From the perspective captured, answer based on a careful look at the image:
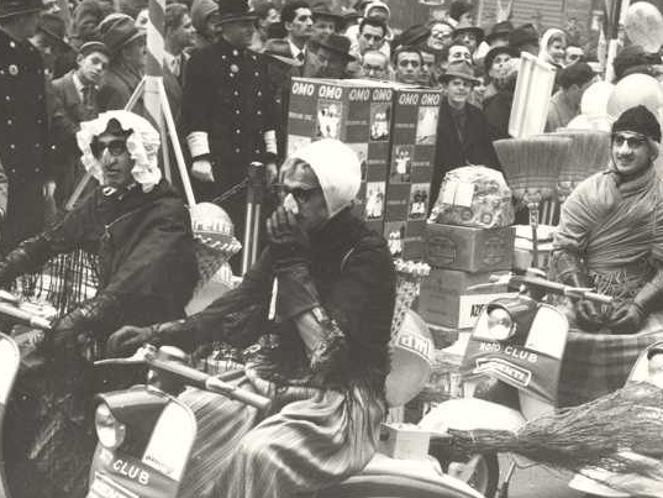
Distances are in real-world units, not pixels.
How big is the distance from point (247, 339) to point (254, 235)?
357 centimetres

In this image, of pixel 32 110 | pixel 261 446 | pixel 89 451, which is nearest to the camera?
pixel 261 446

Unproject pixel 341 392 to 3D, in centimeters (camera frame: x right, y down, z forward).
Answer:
(3, 41, 423)

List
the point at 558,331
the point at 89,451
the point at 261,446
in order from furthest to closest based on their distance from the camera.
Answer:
the point at 558,331, the point at 89,451, the point at 261,446

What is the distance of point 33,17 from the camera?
737cm

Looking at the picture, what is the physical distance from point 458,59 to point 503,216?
185 centimetres

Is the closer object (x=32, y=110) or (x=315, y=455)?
(x=315, y=455)

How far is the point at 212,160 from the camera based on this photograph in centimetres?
798

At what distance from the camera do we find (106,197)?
4969 millimetres

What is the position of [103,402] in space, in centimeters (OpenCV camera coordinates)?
(-63, 43, 411)

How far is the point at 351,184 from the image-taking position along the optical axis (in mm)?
4200

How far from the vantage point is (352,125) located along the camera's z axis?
739 centimetres

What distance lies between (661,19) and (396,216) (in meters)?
4.44

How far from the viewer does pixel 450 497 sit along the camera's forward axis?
446cm

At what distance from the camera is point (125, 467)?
13.4 ft

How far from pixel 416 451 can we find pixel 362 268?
74 cm

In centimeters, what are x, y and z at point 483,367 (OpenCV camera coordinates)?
(62, 48, 598)

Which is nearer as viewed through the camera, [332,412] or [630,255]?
[332,412]

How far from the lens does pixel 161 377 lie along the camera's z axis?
4.26 m

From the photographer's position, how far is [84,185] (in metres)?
7.22

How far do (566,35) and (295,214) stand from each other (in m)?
7.87

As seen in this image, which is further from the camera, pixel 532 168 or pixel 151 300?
pixel 532 168

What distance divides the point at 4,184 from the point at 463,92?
2.98 metres
